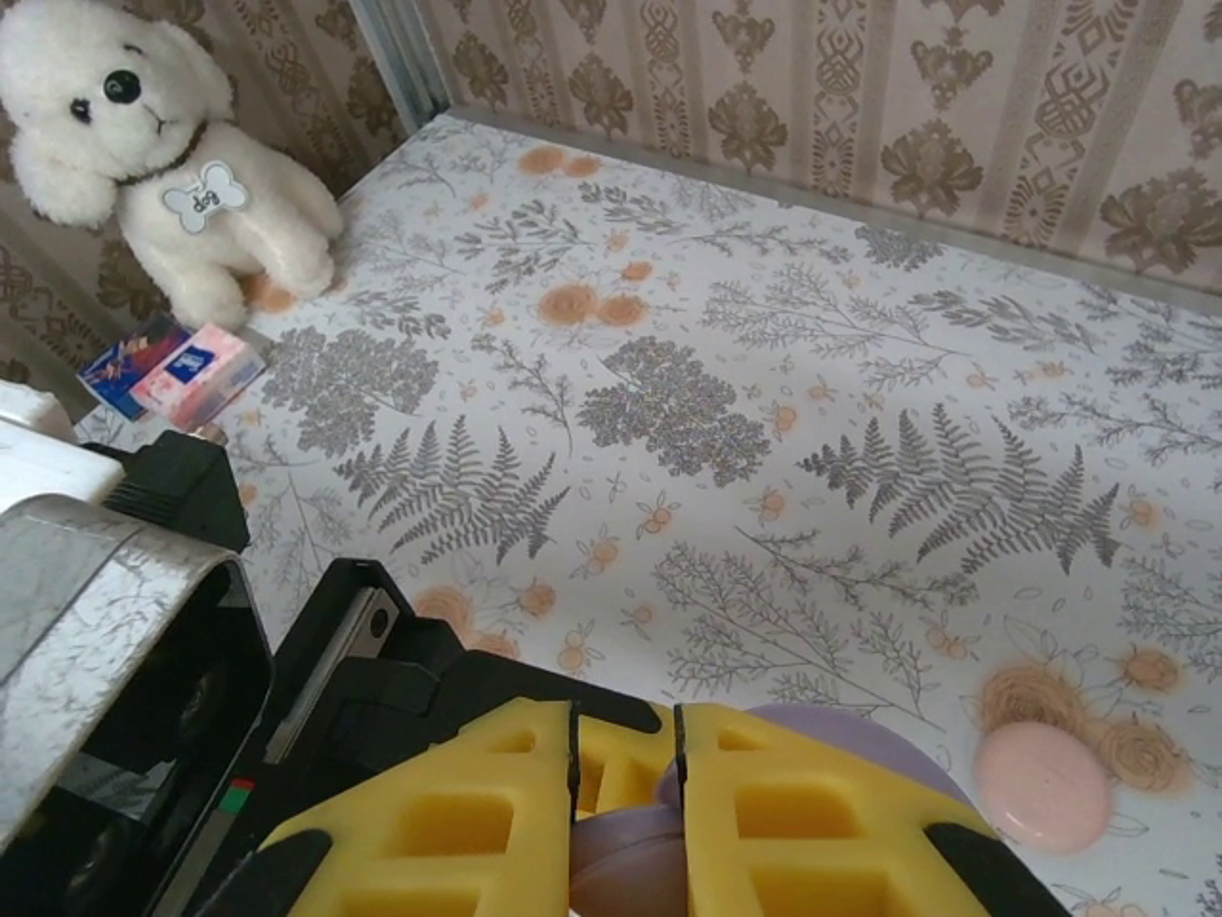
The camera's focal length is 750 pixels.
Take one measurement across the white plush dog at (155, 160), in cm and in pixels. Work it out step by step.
True span ≈ 14.0 cm
Edges: (90, 226), (229, 87)
Span in pixels = √((229 - 90)² + (226 - 87)²) = 197 px
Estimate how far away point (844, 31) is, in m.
0.468
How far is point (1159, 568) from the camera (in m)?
0.349
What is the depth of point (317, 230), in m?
0.576
